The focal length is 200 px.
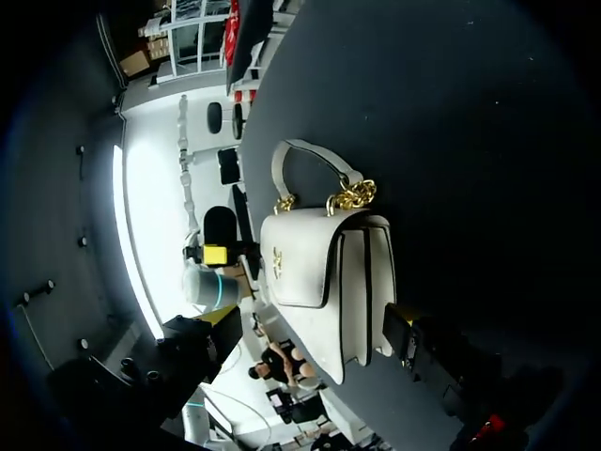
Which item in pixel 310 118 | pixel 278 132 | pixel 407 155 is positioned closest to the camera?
pixel 407 155

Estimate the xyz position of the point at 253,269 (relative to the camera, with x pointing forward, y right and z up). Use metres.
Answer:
(1.361, -0.418, -0.255)

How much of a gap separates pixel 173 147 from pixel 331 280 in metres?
3.284

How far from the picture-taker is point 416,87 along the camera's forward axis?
79 millimetres

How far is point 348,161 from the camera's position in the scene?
15.5 cm

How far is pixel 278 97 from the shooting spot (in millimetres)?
252

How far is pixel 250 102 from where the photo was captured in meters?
2.822

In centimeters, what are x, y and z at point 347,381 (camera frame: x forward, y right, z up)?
(25.7, 6.0, -24.5)

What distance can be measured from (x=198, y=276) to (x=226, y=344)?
426 mm

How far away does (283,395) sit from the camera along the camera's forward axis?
3.157m

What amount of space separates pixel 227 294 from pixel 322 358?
1.367 ft

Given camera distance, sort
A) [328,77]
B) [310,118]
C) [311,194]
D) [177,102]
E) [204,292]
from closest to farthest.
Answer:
[328,77] → [310,118] → [311,194] → [204,292] → [177,102]

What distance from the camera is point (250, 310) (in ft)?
9.443

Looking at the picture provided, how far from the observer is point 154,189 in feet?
7.231

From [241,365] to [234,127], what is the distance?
3601 millimetres

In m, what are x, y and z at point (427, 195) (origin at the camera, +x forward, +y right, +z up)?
(0.098, 0.066, 0.021)

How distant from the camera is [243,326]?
2838 millimetres

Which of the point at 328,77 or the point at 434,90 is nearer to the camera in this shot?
the point at 434,90

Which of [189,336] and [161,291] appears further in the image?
[161,291]

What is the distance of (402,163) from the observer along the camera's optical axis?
108 mm

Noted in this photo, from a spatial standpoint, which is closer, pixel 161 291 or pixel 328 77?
pixel 328 77

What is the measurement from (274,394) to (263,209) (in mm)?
4338

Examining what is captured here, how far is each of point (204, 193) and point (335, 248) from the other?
9.846 feet
